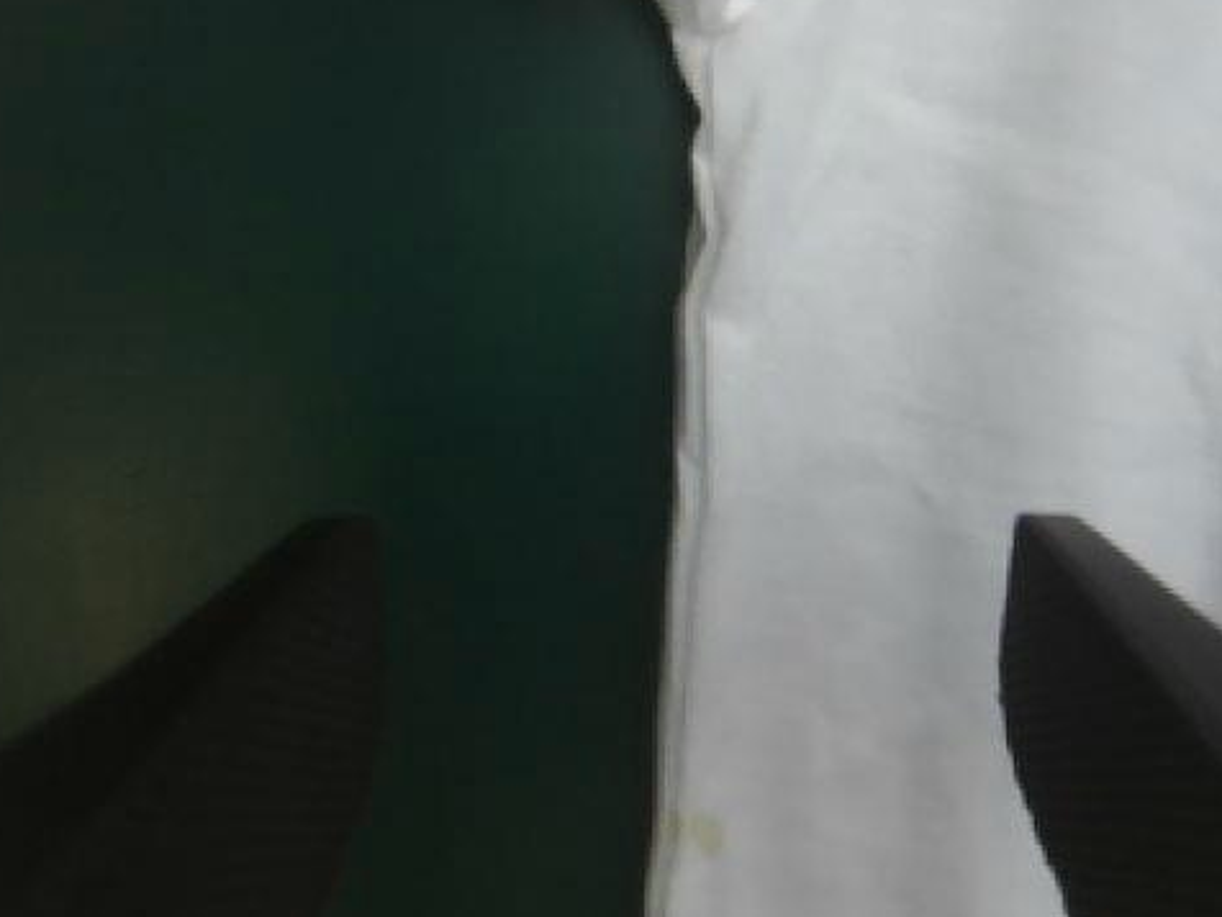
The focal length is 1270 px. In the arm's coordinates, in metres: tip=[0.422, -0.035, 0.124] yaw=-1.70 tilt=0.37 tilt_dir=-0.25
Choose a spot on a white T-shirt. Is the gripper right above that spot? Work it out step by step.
White T-shirt: at (1097, 37)
Spot straight below the gripper: (690, 527)
Gap right in the picture ~ 0.053 m
Gap up in the picture ~ 0.059 m
Picture right, in the arm's axes = (cos(yaw), sin(yaw)) = (cos(-1.70), sin(-1.70)) = (-0.129, -0.992)
Picture up, in the arm's axes = (-sin(yaw), cos(yaw)) = (0.992, -0.129)
Move = gap right * picture right + gap up * picture up = 0.053 * (-0.129, -0.992) + 0.059 * (0.992, -0.129) = (0.052, -0.060) m
Goal = tip + move = (0.422, -0.035) + (0.052, -0.060) = (0.474, -0.095) m
Distance to move = sqrt(0.052**2 + (-0.060)**2) = 0.079 m
Lined up (within 0.02 m)? 0.079 >= 0.02, so no
